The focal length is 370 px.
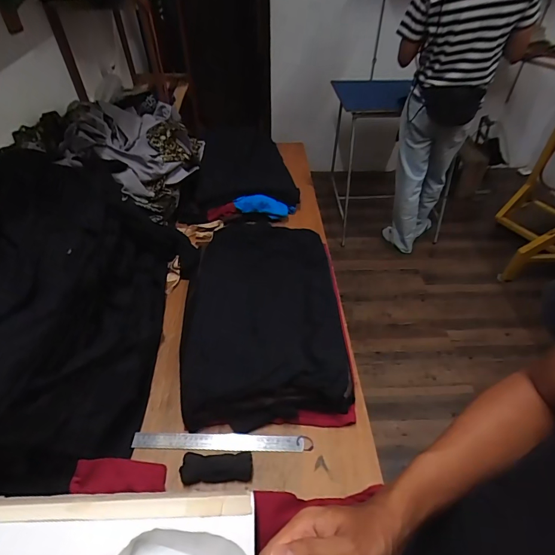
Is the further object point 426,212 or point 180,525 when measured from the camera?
point 426,212

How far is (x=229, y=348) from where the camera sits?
0.756m

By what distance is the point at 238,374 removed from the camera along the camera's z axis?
713 mm

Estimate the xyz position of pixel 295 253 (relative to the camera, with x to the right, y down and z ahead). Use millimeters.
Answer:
(51, -68, 1036)

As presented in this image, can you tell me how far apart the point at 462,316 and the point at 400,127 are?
1.117 metres

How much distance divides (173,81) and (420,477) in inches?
83.18

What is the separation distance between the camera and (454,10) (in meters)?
1.523

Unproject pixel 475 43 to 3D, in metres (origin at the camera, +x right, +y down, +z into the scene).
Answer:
(0.806, -0.950, 1.502)

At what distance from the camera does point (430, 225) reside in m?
2.420

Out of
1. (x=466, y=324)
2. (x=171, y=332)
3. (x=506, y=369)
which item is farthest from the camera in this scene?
(x=466, y=324)

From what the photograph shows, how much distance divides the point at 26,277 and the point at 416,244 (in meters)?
2.222

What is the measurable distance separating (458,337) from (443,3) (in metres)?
1.520

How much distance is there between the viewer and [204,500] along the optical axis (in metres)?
0.508

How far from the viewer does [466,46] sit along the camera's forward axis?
5.019 ft

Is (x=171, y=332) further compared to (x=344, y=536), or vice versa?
(x=171, y=332)

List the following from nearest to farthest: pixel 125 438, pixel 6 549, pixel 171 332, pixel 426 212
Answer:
pixel 6 549 < pixel 125 438 < pixel 171 332 < pixel 426 212

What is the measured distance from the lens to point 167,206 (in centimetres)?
108.9

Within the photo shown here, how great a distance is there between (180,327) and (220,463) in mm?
332

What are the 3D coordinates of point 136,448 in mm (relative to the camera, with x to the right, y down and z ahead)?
(-271, 328, 709)

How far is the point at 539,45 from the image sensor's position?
2.112 meters

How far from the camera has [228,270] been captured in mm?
936

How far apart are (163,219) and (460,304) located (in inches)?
66.70

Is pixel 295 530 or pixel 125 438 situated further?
pixel 125 438
